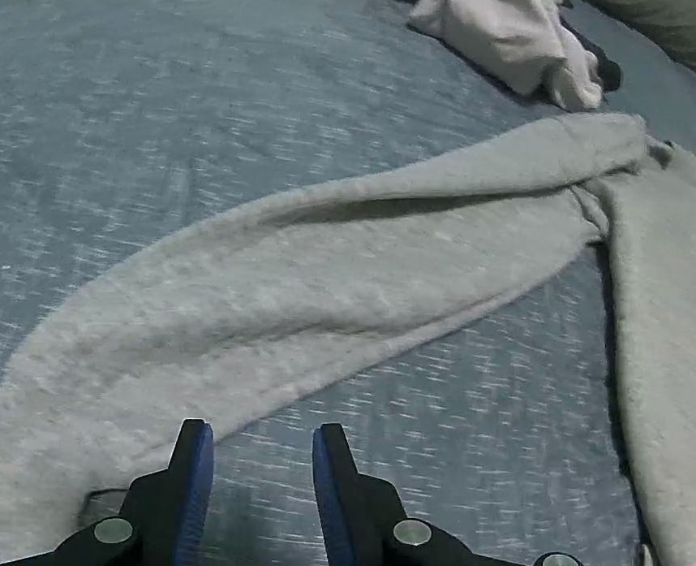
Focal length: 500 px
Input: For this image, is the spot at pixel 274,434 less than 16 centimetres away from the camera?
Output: no
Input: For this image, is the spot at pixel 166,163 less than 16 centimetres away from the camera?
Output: no
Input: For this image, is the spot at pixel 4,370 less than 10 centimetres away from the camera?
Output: no
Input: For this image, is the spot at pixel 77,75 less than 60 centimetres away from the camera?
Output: yes
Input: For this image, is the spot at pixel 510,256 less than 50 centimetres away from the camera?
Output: yes
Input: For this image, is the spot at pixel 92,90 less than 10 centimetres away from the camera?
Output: no
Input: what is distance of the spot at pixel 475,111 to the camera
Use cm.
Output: roughly 43.5 centimetres
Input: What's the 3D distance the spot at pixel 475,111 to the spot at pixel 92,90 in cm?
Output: roughly 32.6 centimetres
